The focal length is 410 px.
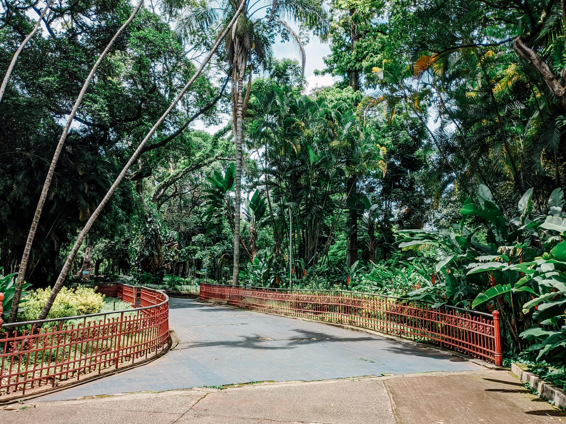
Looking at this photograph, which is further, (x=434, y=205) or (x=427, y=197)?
(x=427, y=197)

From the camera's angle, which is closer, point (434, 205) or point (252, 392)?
point (252, 392)

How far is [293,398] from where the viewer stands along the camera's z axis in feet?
17.4

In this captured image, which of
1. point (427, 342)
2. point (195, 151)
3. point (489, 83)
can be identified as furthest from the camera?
point (195, 151)

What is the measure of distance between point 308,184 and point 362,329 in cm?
894

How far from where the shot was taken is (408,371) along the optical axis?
702 centimetres

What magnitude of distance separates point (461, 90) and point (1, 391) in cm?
1456

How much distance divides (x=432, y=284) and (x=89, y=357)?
27.0 feet

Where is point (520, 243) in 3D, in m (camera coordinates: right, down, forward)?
(4.88, 0.65, 8.56)

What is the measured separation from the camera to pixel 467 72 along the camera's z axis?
13.5 m

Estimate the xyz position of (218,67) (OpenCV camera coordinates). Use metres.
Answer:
(-3.55, -7.88, 22.20)

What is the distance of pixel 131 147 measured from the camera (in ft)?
62.5

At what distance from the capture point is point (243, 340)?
32.5 feet

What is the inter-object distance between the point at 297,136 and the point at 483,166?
806cm

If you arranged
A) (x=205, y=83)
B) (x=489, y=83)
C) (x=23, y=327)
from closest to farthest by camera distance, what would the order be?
1. (x=23, y=327)
2. (x=489, y=83)
3. (x=205, y=83)

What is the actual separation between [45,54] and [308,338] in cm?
1344

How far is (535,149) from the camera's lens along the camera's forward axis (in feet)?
33.6

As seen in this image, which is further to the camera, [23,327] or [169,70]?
[169,70]

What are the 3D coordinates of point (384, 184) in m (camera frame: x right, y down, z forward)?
(5.79, -1.53, 23.43)

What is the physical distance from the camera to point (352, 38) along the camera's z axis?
78.4 ft

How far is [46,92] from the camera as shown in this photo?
563 inches

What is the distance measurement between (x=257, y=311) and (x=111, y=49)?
12.2 metres

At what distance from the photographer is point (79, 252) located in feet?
90.5
